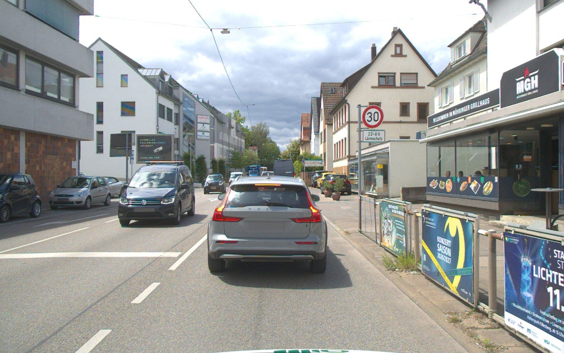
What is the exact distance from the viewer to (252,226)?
635 centimetres

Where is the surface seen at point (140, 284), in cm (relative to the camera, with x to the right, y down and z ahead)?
(-206, 148, 668)

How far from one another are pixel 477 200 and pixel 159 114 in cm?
4650

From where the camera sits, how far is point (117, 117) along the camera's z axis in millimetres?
54773

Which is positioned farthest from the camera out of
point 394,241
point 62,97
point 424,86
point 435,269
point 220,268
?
point 424,86

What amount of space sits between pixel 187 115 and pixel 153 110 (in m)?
10.4

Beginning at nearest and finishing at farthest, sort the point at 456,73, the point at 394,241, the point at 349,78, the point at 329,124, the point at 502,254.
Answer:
the point at 502,254, the point at 394,241, the point at 456,73, the point at 349,78, the point at 329,124

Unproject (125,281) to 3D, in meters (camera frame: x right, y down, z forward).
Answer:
(-2.31, 1.47, 6.81)

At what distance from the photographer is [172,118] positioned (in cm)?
6130

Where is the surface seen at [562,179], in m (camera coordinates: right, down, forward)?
(6.22, 0.13, 10.70)

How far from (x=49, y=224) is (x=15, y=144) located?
28.0ft

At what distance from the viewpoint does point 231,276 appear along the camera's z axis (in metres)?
6.68

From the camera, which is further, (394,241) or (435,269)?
(394,241)

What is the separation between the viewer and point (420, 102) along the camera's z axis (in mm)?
41965

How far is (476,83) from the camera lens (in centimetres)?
2895

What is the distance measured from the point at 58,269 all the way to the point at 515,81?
39.2ft

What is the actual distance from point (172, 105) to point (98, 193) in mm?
39702

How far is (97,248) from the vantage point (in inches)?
390

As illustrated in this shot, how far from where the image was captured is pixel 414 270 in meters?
7.40

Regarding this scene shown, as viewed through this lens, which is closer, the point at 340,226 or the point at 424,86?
the point at 340,226

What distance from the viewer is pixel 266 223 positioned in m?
6.65

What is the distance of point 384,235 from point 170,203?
7.15 metres

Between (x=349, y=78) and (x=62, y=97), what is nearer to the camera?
(x=62, y=97)
